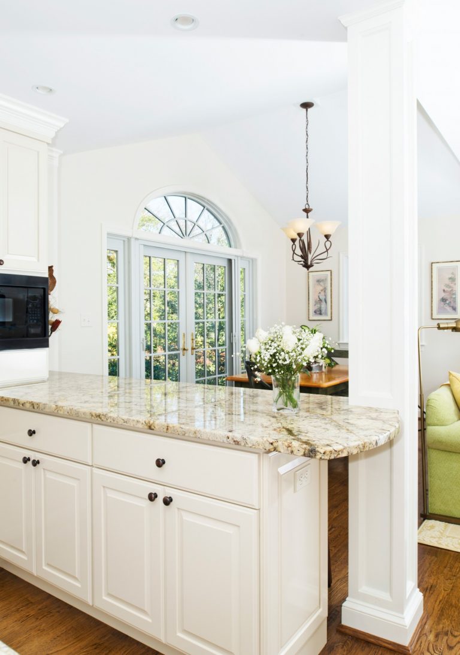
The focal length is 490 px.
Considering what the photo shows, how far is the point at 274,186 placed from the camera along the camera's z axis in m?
5.79

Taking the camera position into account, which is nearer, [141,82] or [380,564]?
[380,564]

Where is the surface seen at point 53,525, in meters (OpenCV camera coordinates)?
(-0.77, 0.86, 2.12)

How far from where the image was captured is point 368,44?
6.31ft

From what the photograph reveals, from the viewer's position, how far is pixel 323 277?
6410 millimetres

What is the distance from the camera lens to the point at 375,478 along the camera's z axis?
6.42ft

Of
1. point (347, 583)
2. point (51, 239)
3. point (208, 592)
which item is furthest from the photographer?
point (51, 239)

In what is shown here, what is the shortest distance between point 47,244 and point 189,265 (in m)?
2.57

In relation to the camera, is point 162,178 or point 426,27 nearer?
point 426,27

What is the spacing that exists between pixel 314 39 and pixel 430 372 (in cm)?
443

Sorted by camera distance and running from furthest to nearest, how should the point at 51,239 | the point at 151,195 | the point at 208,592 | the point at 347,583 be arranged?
1. the point at 151,195
2. the point at 51,239
3. the point at 347,583
4. the point at 208,592

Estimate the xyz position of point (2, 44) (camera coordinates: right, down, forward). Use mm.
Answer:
(-970, -1206, 2070)

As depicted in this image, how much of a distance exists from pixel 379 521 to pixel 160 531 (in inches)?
34.5

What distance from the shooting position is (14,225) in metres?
2.60

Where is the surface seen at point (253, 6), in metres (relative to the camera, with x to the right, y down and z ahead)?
(0.09, -1.23, 1.86)

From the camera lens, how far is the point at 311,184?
5.58 metres

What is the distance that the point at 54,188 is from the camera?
3.67 metres

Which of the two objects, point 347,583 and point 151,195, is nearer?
point 347,583

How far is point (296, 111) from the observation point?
4.51 meters

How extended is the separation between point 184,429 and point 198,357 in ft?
12.4

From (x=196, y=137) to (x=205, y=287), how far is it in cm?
162

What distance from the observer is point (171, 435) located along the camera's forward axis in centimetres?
173

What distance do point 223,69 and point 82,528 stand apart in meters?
2.24
